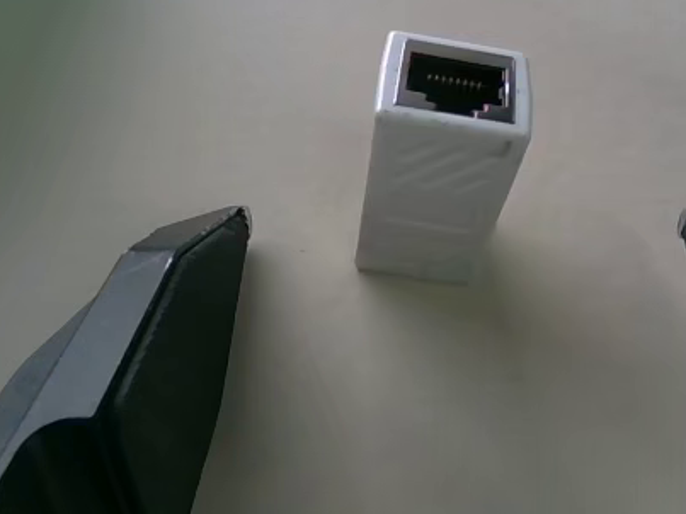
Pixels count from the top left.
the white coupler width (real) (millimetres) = 19
